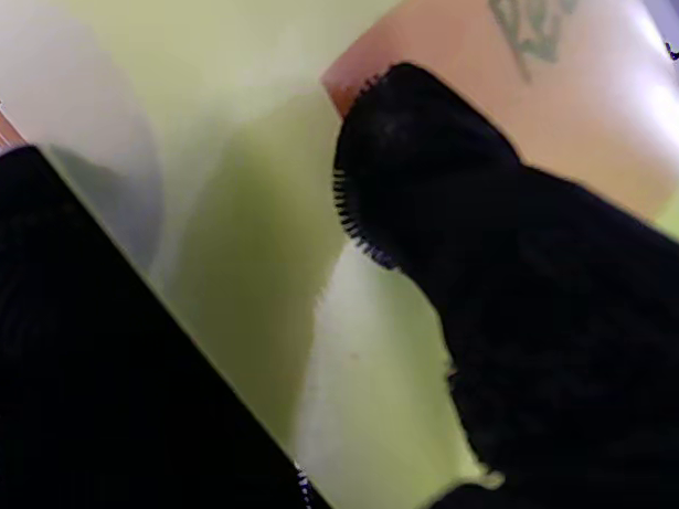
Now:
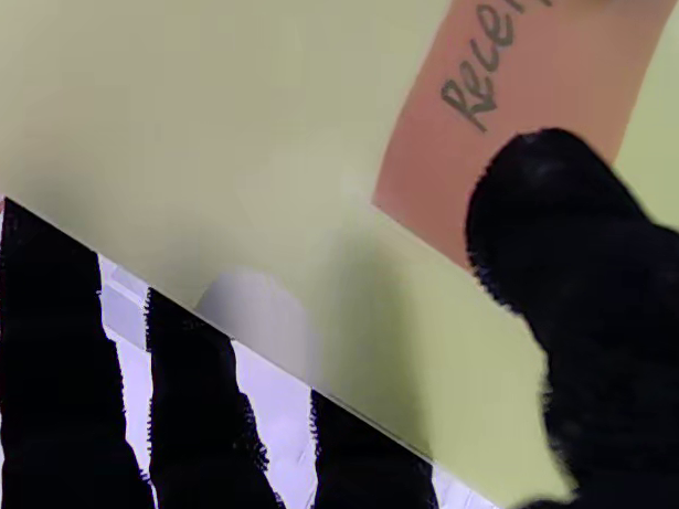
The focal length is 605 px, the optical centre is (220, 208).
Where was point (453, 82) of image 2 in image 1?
hidden
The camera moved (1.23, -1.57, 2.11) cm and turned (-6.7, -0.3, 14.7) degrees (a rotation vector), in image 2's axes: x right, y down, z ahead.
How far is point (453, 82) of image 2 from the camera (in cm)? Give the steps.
In image 1: hidden, so can't triangulate
Estimated depth ~ 18.3 cm
